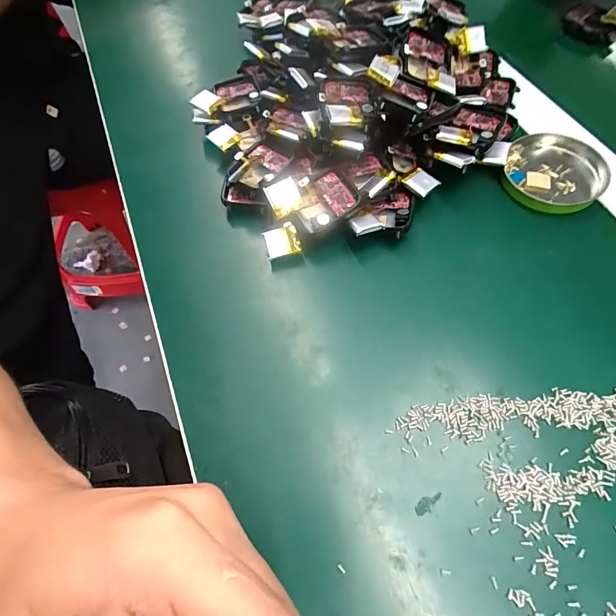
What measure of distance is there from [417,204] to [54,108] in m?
0.626

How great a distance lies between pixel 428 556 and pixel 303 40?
1.112ft

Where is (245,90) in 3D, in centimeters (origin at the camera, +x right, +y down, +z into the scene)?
(-4.9, -17.2, 31.3)

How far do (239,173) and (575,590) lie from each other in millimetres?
272

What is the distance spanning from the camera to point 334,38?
0.286m

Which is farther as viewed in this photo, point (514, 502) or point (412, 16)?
point (412, 16)

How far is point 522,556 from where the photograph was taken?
0.175 meters

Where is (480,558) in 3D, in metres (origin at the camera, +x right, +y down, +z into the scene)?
(0.077, 0.111, 0.176)

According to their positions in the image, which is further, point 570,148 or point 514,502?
point 570,148

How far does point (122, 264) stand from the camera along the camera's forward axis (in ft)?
3.526

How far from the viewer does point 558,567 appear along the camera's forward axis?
0.563 feet

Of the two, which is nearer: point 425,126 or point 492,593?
point 492,593

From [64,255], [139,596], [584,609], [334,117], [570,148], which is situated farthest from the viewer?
[64,255]

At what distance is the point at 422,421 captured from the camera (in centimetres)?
20.4

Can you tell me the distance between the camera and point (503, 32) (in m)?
1.112

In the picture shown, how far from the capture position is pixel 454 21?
329 millimetres

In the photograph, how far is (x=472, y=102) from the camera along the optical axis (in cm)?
29.0

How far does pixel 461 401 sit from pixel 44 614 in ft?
0.602

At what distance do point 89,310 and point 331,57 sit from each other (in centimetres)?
100.2

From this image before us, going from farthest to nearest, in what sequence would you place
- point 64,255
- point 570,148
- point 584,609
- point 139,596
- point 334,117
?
point 64,255
point 570,148
point 334,117
point 584,609
point 139,596

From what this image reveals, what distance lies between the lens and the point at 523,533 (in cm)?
17.9

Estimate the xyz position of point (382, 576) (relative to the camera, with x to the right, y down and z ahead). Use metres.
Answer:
(0.033, 0.119, 0.175)

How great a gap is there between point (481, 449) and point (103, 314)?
1.067 meters
